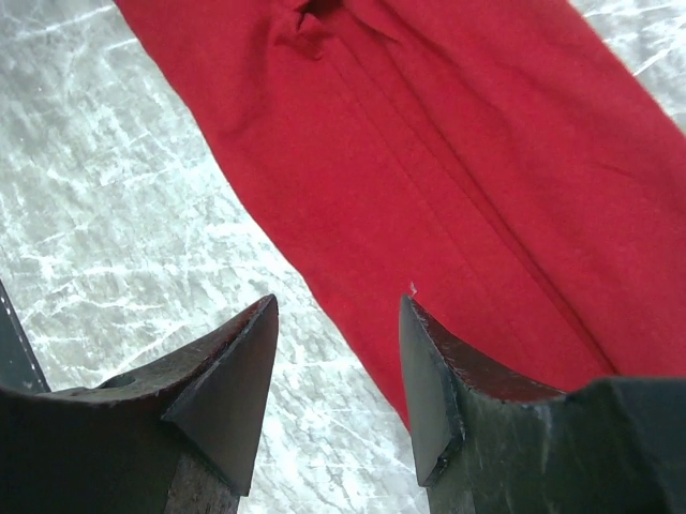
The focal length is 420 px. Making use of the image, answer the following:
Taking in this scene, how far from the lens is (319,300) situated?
0.29 meters

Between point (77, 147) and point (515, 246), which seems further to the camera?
point (77, 147)

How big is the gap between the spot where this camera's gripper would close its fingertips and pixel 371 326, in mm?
142

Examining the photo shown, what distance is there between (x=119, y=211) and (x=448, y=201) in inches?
9.93

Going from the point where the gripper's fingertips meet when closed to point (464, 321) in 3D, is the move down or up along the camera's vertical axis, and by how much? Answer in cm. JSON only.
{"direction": "down", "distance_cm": 2.5}

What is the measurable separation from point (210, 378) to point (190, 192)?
0.857 feet

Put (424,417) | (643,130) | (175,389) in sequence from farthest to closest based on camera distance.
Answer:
1. (643,130)
2. (424,417)
3. (175,389)

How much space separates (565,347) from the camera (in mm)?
263

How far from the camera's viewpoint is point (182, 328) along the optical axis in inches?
12.73

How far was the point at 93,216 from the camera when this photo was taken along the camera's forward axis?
0.34 meters

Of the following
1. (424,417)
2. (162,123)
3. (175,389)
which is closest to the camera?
(175,389)

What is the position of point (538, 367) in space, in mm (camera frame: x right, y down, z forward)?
(119, 72, 267)

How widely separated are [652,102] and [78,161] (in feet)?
1.33

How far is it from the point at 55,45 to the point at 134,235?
167mm

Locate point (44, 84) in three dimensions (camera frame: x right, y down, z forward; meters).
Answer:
(-0.250, -0.139, 0.339)

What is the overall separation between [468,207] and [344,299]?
0.10 metres

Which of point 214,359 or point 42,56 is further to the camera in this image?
point 42,56

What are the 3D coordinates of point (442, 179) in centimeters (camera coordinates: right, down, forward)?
(5.8, -4.8, 27.1)

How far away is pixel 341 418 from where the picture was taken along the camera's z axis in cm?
30.0

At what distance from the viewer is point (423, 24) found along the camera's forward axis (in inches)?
10.35

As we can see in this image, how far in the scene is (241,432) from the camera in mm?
105

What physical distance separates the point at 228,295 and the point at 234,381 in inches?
8.87

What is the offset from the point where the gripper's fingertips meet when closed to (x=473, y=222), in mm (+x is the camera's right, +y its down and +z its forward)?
(83, -39, 119)

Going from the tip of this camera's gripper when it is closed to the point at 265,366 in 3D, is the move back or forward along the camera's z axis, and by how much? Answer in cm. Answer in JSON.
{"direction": "back", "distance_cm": 2.0}

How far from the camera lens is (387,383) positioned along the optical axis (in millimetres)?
288

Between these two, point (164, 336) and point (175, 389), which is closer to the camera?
point (175, 389)

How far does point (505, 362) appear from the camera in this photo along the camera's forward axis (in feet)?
0.89
